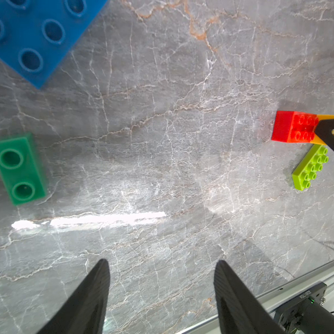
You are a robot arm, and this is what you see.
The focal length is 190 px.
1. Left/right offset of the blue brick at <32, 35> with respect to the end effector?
5.6 cm left
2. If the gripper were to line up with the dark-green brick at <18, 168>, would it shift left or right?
Left
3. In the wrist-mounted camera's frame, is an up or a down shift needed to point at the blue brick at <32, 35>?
Up
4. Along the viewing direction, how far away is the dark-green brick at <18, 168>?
Approx. 9.2 cm
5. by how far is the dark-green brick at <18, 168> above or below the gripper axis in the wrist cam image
4.5 cm up
